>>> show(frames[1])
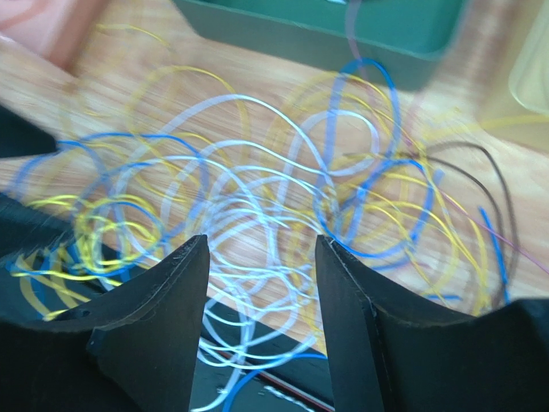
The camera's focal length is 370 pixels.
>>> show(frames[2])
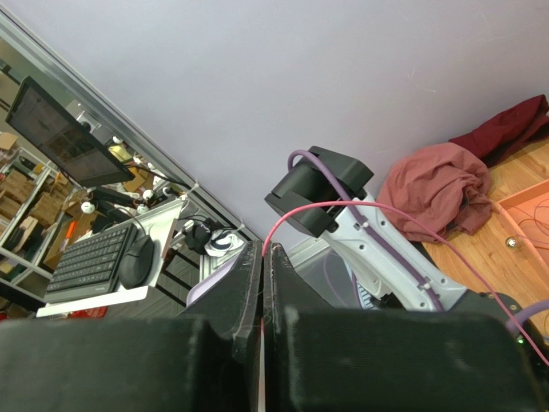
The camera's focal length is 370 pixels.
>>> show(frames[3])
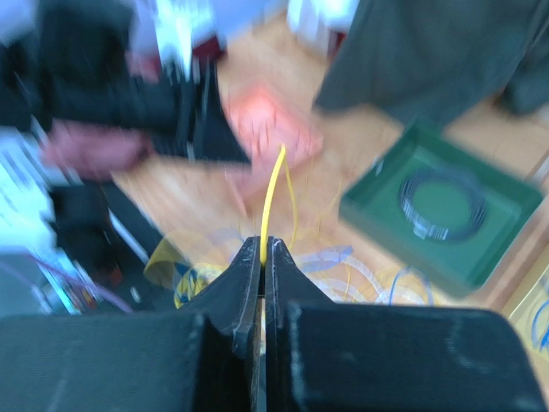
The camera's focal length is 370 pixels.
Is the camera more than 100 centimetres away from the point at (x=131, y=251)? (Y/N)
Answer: N.
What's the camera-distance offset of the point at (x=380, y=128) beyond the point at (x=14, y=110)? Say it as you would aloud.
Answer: Thirty-seven centimetres.
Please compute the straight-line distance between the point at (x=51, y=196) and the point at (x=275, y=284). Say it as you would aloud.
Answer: Forty-three centimetres.
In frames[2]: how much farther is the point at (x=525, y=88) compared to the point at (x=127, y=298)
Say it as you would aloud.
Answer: Nineteen centimetres.
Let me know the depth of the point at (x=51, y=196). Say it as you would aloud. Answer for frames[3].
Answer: Forty-three centimetres.
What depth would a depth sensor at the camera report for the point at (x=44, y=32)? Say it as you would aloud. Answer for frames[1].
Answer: Thirty-five centimetres.
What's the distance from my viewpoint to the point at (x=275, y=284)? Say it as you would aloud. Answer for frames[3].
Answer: Nine centimetres.
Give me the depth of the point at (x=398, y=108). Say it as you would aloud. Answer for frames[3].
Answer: Sixty-three centimetres.
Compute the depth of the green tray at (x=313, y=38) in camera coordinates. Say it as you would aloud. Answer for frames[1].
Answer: Twenty-five centimetres.
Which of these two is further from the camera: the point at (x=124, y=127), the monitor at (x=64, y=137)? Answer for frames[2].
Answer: The point at (x=124, y=127).
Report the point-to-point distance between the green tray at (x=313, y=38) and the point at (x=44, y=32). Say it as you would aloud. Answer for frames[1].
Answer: Twenty-seven centimetres.
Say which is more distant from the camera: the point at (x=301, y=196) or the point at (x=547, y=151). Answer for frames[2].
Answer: The point at (x=547, y=151).
